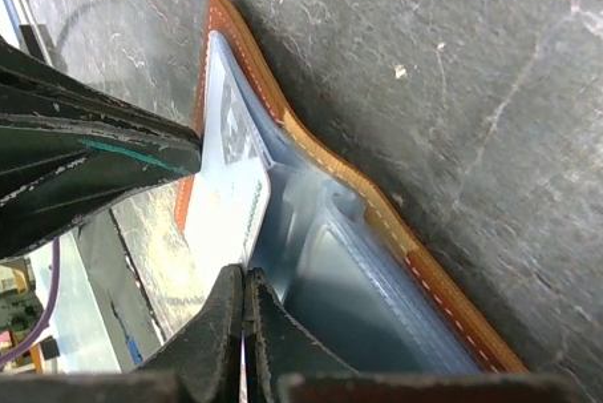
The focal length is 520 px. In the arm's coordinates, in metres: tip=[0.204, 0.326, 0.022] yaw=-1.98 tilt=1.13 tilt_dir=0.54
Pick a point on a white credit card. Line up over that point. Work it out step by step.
White credit card: at (230, 193)
Going straight down, the gripper lands at: (285, 266)
Gap right in the picture ≈ -0.016 m
Gap up in the picture ≈ 0.020 m
Picture right, in the arm's axes = (cos(yaw), sin(yaw)) = (cos(-1.98), sin(-1.98)) = (-0.398, -0.917)
Picture up, in the arm's axes = (-sin(yaw), cos(yaw)) = (0.917, -0.398)
Move = gap right · picture right + gap up · picture up = -0.016 · (-0.398, -0.917) + 0.020 · (0.917, -0.398) = (0.025, 0.007) m
New position = tip + move = (0.204, 0.326) + (0.025, 0.007) = (0.229, 0.333) m
Distance to move = √(0.025² + 0.007²) = 0.026 m
Already lined up (within 0.02 m)? 0.026 ≥ 0.02, so no
